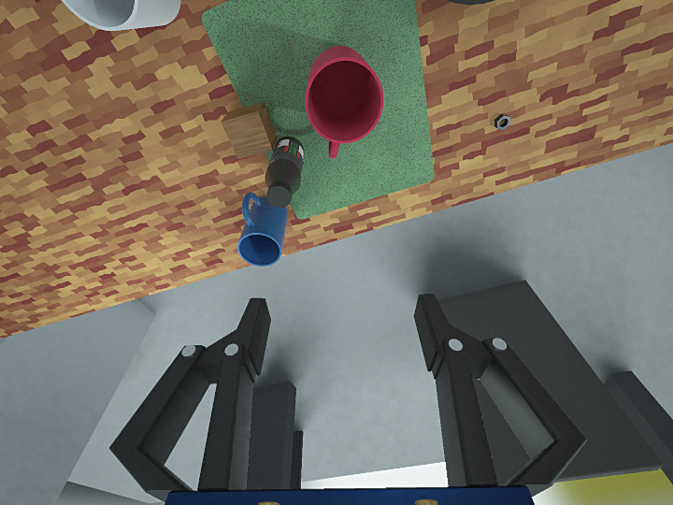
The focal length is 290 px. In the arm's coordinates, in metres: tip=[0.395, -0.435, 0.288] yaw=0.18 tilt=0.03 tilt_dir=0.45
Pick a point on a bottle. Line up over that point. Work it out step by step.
Bottle: pixel (284, 171)
Where the gripper would land: (328, 98)
Gap right in the picture ≈ -0.060 m
Gap up in the picture ≈ -0.057 m
Picture right, in the arm's axes = (cos(yaw), sin(yaw)) = (cos(0.18), sin(0.18)) = (0.984, 0.179)
Picture up, in the arm's axes = (-sin(yaw), cos(yaw)) = (-0.179, 0.984)
Move = gap right × picture right + gap up × picture up = -0.060 × (0.984, 0.179) + (-0.057) × (-0.179, 0.984) = (-0.049, -0.067) m
Target = tip + move = (0.395, -0.435) + (-0.049, -0.067) = (0.346, -0.502) m
Length of the move = √((-0.049)² + (-0.067)²) = 0.083 m
Lined up already (within 0.02 m)? 0.083 ≥ 0.02, so no
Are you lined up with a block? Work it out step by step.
Block: pixel (250, 130)
Where the gripper would land: (328, 98)
Gap right in the picture ≈ -0.109 m
Gap up in the picture ≈ -0.025 m
Picture right, in the arm's axes = (cos(yaw), sin(yaw)) = (cos(0.18), sin(0.18)) = (0.984, 0.179)
Picture up, in the arm's axes = (-sin(yaw), cos(yaw)) = (-0.179, 0.984)
Move = gap right × picture right + gap up × picture up = -0.109 × (0.984, 0.179) + (-0.025) × (-0.179, 0.984) = (-0.103, -0.044) m
Target = tip + move = (0.395, -0.435) + (-0.103, -0.044) = (0.292, -0.479) m
Length of the move = √((-0.103)² + (-0.044)²) = 0.112 m
Lined up (within 0.02 m)? 0.112 ≥ 0.02, so no
